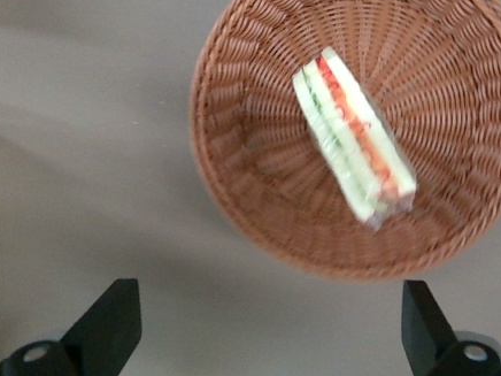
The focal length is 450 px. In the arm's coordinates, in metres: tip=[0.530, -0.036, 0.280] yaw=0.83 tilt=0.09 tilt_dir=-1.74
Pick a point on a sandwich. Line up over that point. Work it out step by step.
Sandwich: at (353, 136)
Going straight down, the gripper lands at: (313, 140)
Error right in the picture ≈ 0.034 m
Error up in the picture ≈ 0.019 m
Picture right, in the arm's axes = (cos(yaw), sin(yaw)) = (cos(0.83), sin(0.83)) = (0.675, 0.738)
Picture up, in the arm's axes = (-sin(yaw), cos(yaw)) = (-0.738, 0.675)
Move = error right · picture right + error up · picture up = 0.034 · (0.675, 0.738) + 0.019 · (-0.738, 0.675) = (0.009, 0.038) m
Target = tip + move = (0.530, -0.036) + (0.009, 0.038) = (0.539, 0.002) m
Length of the move = √(0.009² + 0.038²) = 0.039 m
Lined up to begin with (within 0.02 m)? 0.039 ≥ 0.02, so no
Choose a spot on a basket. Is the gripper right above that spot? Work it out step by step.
Basket: at (239, 151)
Going straight down, the gripper lands at: (313, 140)
Error right in the picture ≈ -0.071 m
Error up in the picture ≈ -0.011 m
Picture right, in the arm's axes = (cos(yaw), sin(yaw)) = (cos(0.83), sin(0.83)) = (0.675, 0.738)
Picture up, in the arm's axes = (-sin(yaw), cos(yaw)) = (-0.738, 0.675)
Move = error right · picture right + error up · picture up = -0.071 · (0.675, 0.738) + (-0.011) · (-0.738, 0.675) = (-0.040, -0.060) m
Target = tip + move = (0.530, -0.036) + (-0.040, -0.060) = (0.490, -0.096) m
Length of the move = √((-0.040)² + (-0.060)²) = 0.072 m
Lined up (within 0.02 m)? 0.072 ≥ 0.02, so no
